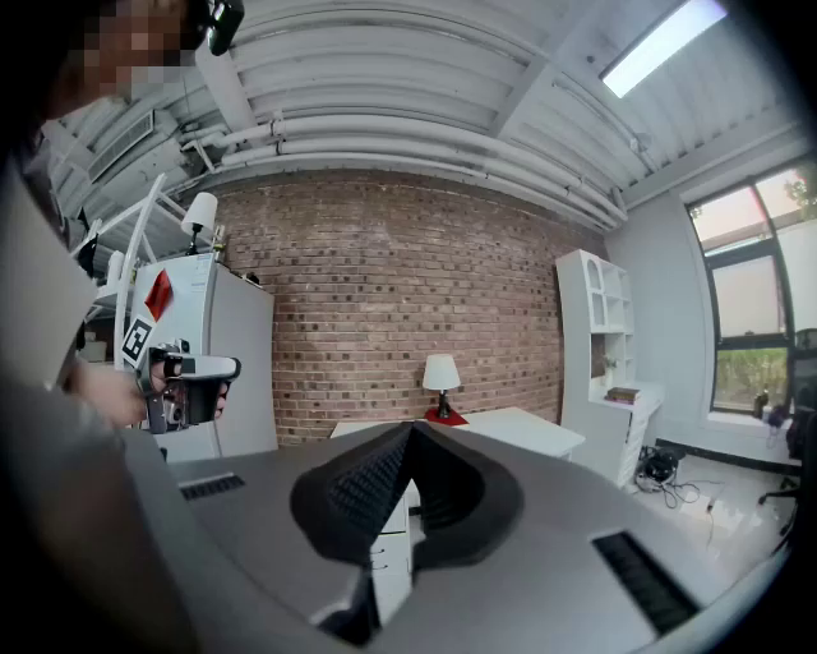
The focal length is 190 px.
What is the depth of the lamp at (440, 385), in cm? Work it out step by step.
Actual size ≈ 17.5 cm
Opposite edges: (422, 382), (454, 388)
Apparent size = sqrt((454 - 422)^2 + (388 - 382)^2) = 33 px
Distance from the camera = focal length * actual size / apparent size = 190 * 17.5 / 33 = 100.8 cm
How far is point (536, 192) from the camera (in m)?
1.342
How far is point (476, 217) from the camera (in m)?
1.370
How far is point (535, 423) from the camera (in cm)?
94.7
